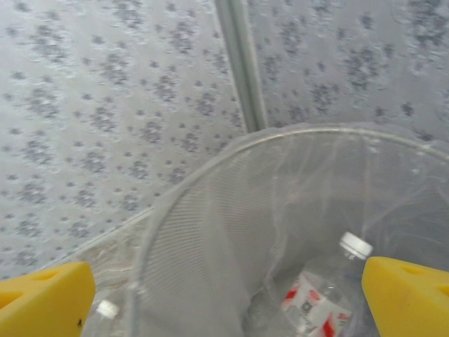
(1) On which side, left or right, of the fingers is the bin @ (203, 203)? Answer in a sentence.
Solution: The bin @ (203, 203) lies to the gripper's left.
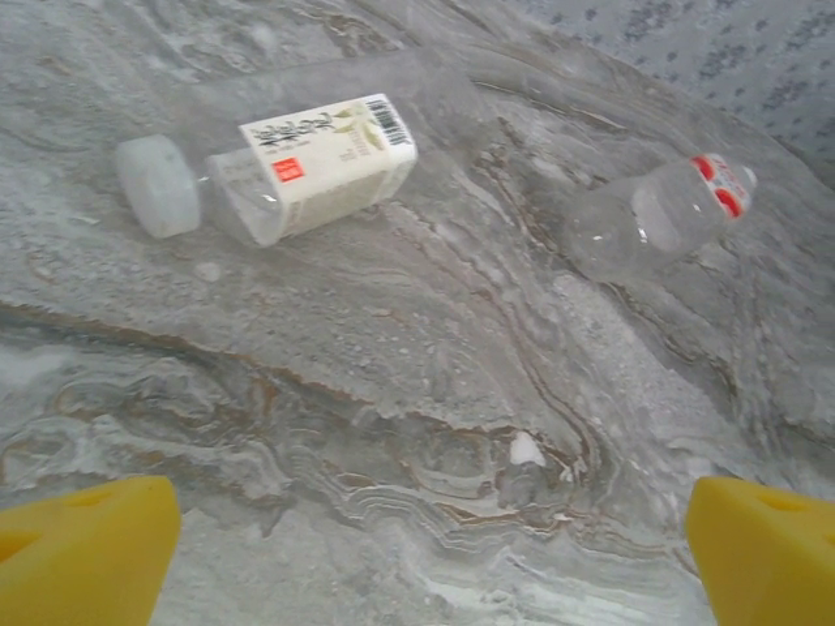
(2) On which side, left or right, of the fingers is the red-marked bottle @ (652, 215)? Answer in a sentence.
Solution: The red-marked bottle @ (652, 215) lies to the gripper's right.
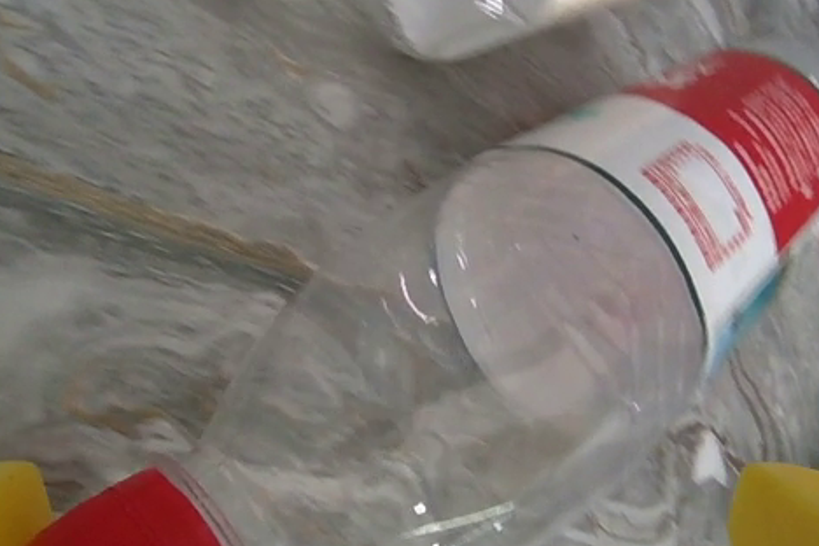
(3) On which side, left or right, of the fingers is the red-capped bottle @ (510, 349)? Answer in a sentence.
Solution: The red-capped bottle @ (510, 349) lies to the gripper's right.
